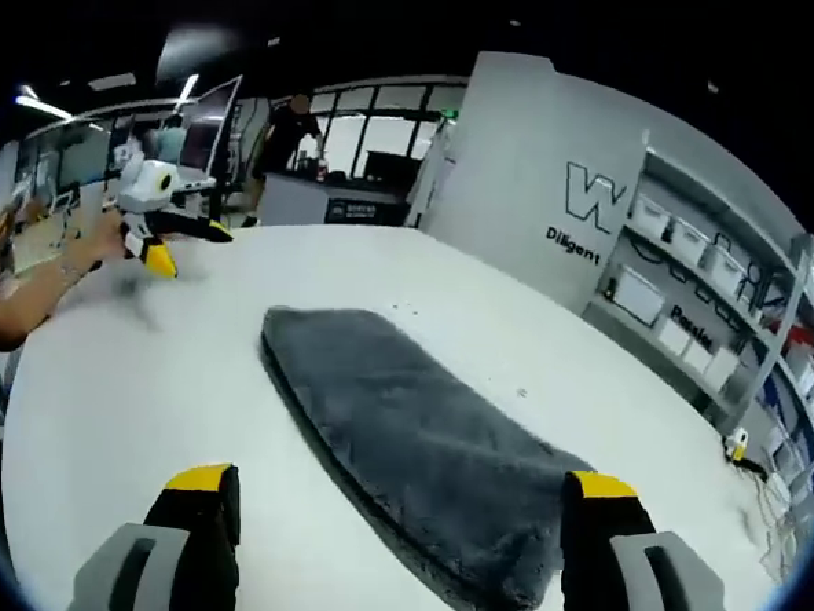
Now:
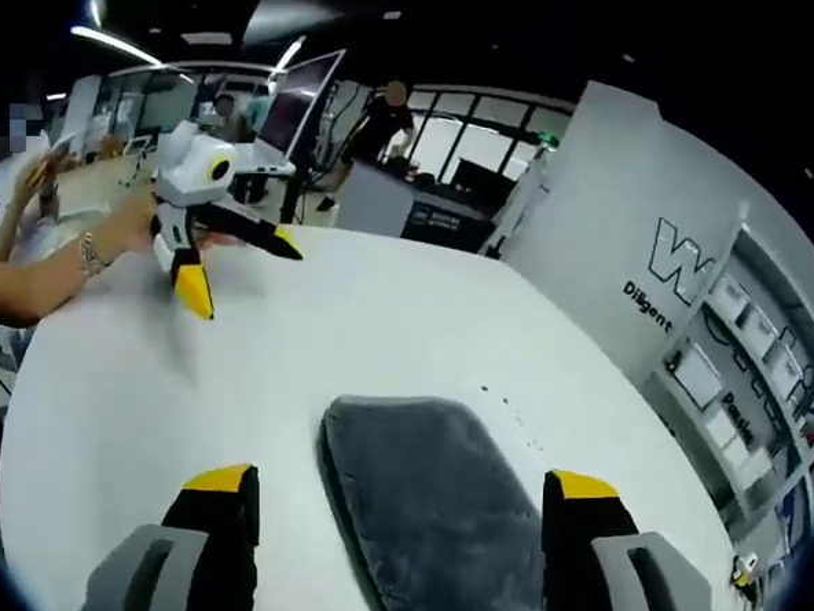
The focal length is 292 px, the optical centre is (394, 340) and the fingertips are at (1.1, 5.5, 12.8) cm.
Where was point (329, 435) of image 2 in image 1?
[266, 333]
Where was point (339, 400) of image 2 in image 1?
[274, 308]
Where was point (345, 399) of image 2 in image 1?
[279, 307]
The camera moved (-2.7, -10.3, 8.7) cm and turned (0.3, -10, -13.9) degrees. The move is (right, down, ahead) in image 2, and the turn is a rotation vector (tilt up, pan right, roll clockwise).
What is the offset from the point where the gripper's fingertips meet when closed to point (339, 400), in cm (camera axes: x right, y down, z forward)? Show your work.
In image 1: (274, 308)
Lens distortion: small
Corrected for the turn = (274, 308) rotated by (-0.3, 10, 13.9) degrees = (340, 291)
Disparity in y = 291 − 400 = -109 px
Pixels from centre = 291 − 340 = -49 px
Depth = (focal length × move down − pixels from centre × move ahead) ÷ disparity = (292 × (-10.3) − (-49) × 8.7) ÷ (-109) = (-3007.6 − (-426.3)) ÷ (-109) = -2581.3 ÷ (-109) = 23.7 cm
Right of the camera = (x − centre x) × depth ÷ focal length = (339 − 394) × 23.7 ÷ 292 = -4.5 cm
Down from the camera = (y − centre y) × depth ÷ focal length = (400 − 340) × 23.7 ÷ 292 = 4.9 cm
Offset = (right, down, depth) − fingertips = (-4.5, 4.9, 23.7) − (1.1, 5.5, 12.8) = (-5.6, -0.6, 10.9) cm
Between the fingers? no
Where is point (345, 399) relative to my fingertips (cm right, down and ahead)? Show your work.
In image 1: (279, 307)
Lens distortion: small
Corrected for the turn = (279, 307) rotated by (-0.3, 10, 13.9) degrees = (345, 291)
Disparity in y = 291 − 399 = -108 px
Pixels from centre = 291 − 340 = -49 px
Depth = (focal length × move down − pixels from centre × move ahead) ÷ disparity = (292 × (-10.3) − (-49) × 8.7) ÷ (-108) = (-3007.6 − (-426.3)) ÷ (-108) = -2581.3 ÷ (-108) = 23.9 cm
Right of the camera ≈ -4.1 cm
Down from the camera ≈ 5.0 cm
Offset = (right, down, depth) − fingertips = (-4.1, 5.0, 23.9) − (1.1, 5.5, 12.8) = (-5.2, -0.5, 11.1) cm
Between the fingers? no
